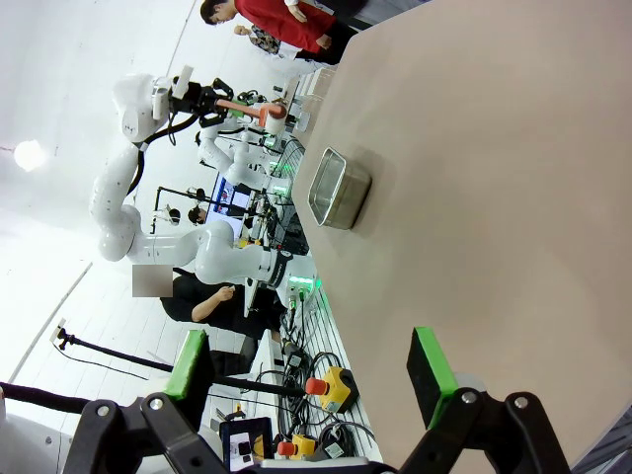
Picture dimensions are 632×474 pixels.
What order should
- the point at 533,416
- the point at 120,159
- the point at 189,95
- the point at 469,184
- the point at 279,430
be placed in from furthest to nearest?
1. the point at 279,430
2. the point at 120,159
3. the point at 189,95
4. the point at 469,184
5. the point at 533,416

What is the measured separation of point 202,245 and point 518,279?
0.99 m

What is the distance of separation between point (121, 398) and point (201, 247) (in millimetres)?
2421

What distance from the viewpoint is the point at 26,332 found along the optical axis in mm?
2493

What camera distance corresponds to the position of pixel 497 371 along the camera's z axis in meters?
0.25

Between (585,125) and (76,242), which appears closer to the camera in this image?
(585,125)

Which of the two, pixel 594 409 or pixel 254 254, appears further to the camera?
pixel 254 254

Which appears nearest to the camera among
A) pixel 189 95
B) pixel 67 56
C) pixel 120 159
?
pixel 189 95

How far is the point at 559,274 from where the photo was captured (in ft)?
0.73

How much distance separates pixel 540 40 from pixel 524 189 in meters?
0.17

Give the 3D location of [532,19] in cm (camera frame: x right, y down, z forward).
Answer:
(23.7, -24.7, 28.6)

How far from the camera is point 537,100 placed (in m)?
0.28

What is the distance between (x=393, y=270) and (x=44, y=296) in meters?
4.00

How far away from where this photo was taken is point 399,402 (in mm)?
362

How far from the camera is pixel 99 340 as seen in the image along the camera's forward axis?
3045mm

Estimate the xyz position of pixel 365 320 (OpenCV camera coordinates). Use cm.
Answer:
(6.7, 10.8, 49.1)

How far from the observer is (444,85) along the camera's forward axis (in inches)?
17.57

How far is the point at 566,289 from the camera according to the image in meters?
0.21

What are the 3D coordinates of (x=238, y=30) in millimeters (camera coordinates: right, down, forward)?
(-1077, -2890, 4154)

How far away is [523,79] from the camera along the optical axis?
0.30m

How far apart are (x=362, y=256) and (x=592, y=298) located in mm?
390

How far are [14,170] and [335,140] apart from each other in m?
5.16

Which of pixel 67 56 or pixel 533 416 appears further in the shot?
pixel 67 56
